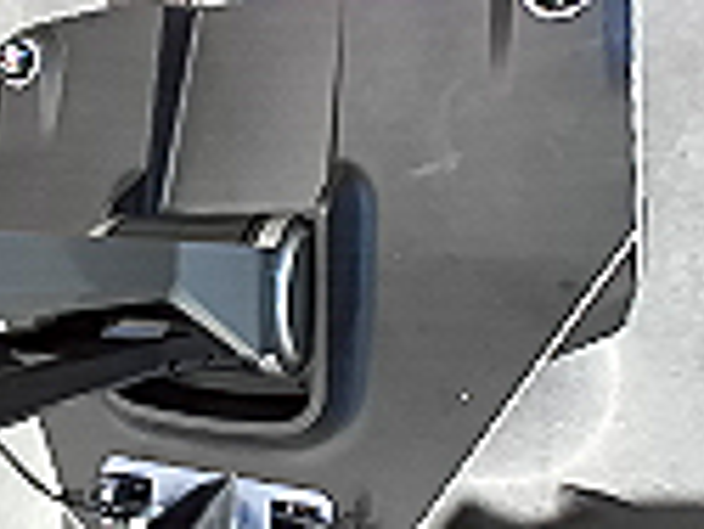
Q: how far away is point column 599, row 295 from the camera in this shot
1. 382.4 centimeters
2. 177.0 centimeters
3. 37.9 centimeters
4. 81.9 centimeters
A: 3.
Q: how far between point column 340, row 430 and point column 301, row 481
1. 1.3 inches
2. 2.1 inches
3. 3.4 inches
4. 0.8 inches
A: 2.
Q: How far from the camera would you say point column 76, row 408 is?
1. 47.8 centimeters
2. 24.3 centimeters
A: 1.
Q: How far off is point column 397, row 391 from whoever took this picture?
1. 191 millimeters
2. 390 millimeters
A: 2.
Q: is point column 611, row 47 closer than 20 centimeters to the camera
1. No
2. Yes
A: 1.
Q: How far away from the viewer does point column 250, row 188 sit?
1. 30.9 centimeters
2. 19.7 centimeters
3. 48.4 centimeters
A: 3.
